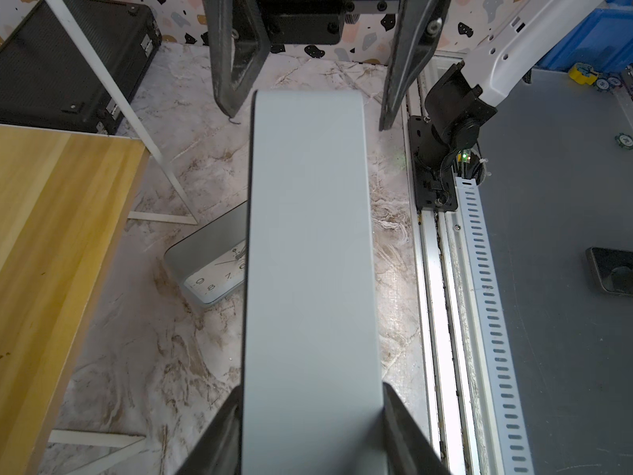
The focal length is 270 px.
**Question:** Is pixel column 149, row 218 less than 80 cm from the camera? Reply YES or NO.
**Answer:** YES

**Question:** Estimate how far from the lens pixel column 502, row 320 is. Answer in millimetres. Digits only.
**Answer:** 396

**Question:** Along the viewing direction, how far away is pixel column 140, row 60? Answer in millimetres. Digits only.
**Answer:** 522

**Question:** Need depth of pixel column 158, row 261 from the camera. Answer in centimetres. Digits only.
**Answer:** 39.2

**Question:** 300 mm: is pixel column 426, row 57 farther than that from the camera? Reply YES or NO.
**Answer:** NO

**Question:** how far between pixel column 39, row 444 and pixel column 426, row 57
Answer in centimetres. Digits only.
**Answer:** 32.6

